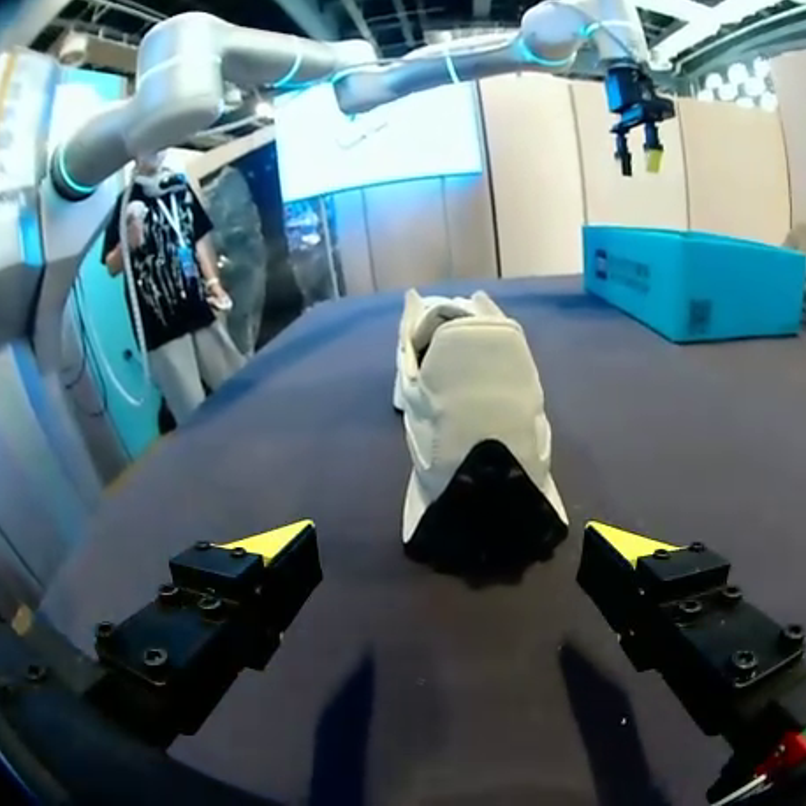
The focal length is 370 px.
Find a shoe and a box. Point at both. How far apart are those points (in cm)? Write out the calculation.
Shoe: at (483, 511), depth ≈ 15.9 cm
Box: at (697, 285), depth ≈ 38.8 cm
Difference in the image plane ≈ 36.0 cm
Depth difference = 38.8 - 15.9 = 22.9 cm
Distance = √(difference in the image plane² + depth difference²) = √(36.0² + 22.9²) = 42.7 cm
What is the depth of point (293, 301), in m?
2.178
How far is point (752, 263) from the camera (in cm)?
36.9
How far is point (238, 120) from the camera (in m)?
1.803
